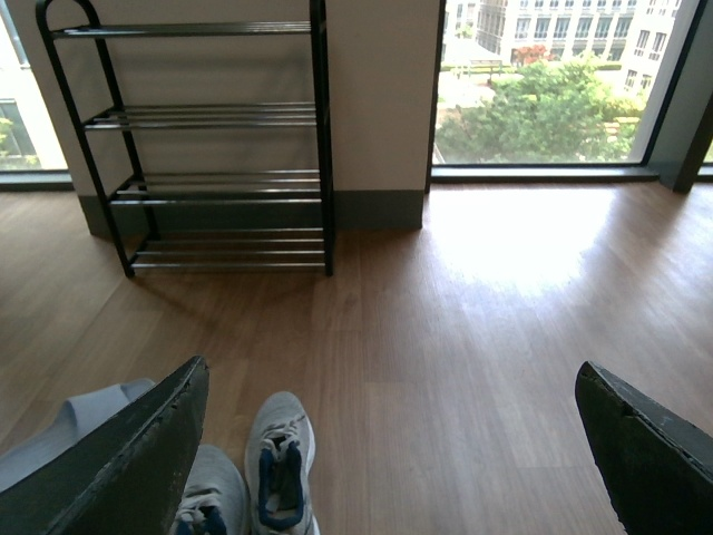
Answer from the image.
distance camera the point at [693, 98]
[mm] 1413 mm
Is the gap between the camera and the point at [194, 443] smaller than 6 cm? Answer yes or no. no
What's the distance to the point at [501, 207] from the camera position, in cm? 140.9 cm
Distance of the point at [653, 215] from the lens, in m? 1.365 m
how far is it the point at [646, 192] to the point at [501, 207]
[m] 0.569 m
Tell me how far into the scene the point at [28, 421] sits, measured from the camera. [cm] 70.3 cm
